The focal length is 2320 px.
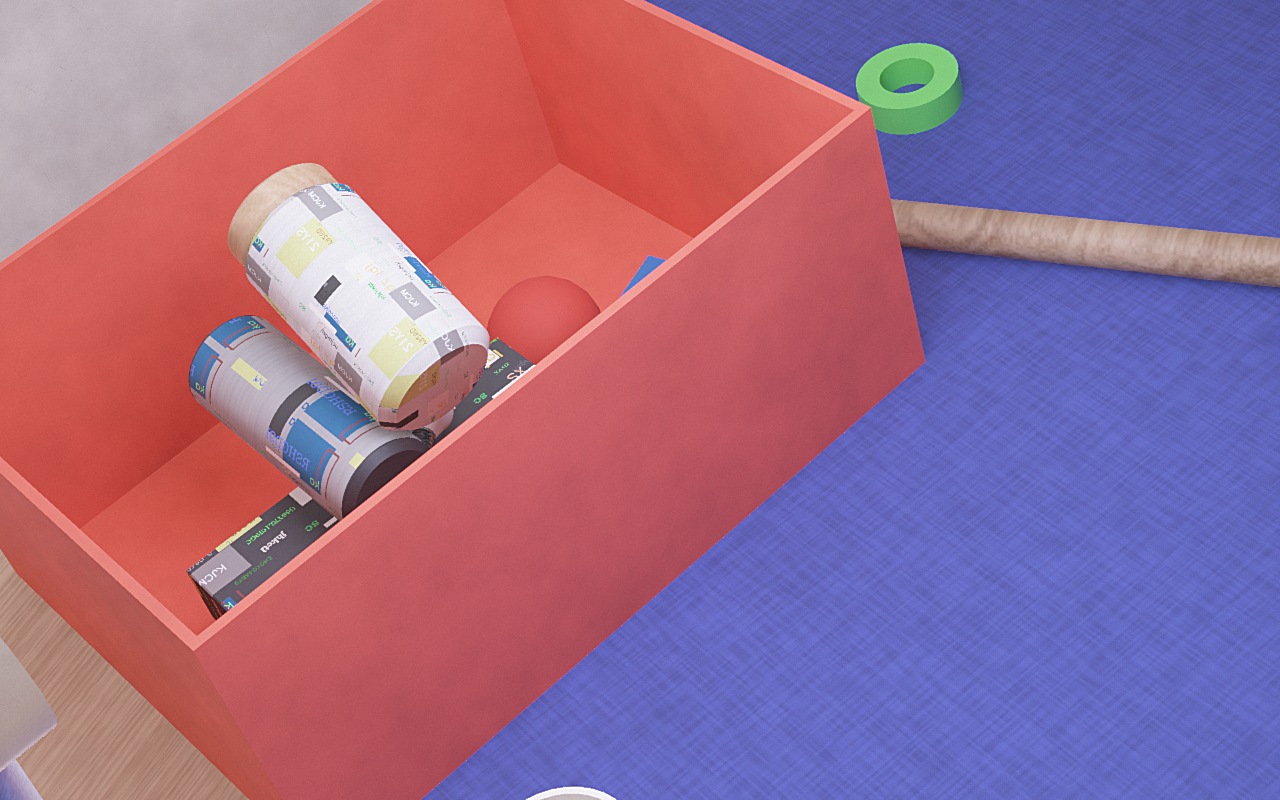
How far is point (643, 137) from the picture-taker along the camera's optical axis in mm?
1276

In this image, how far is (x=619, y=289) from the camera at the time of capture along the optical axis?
4.240 feet

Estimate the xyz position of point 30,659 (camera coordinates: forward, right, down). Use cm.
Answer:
(120.6, -31.6, 13.5)

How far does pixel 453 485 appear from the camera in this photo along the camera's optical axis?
1.005 metres

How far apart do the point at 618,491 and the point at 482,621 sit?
0.088 m

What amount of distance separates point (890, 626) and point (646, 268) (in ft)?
0.806

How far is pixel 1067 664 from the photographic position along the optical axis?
104.7 centimetres

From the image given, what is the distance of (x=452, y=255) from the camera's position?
53.08 inches

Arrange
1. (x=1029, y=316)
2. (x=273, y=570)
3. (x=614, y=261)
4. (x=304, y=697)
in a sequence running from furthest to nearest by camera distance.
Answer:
(x=614, y=261) → (x=1029, y=316) → (x=273, y=570) → (x=304, y=697)

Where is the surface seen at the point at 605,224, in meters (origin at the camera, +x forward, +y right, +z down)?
(1.335, -0.020, -0.101)

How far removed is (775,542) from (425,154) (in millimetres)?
329

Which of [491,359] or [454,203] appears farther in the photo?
[454,203]

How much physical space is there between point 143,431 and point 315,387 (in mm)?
202

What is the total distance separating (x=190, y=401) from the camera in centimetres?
127.5

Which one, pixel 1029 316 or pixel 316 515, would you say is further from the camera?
pixel 1029 316

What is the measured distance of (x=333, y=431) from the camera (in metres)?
1.077

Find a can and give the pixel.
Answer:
[297,414]

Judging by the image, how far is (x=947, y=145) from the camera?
1316 millimetres
